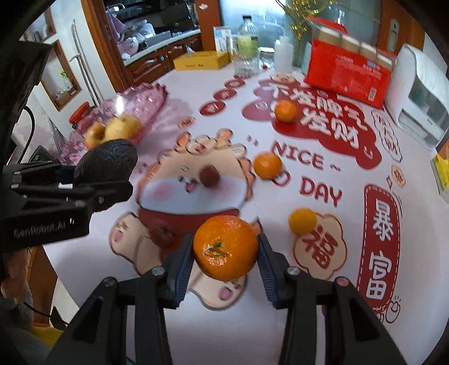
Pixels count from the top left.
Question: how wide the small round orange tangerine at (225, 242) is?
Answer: 39 millimeters.

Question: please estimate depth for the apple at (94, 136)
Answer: 250 millimeters.

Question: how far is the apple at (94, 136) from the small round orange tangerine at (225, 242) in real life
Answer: 330 millimeters.

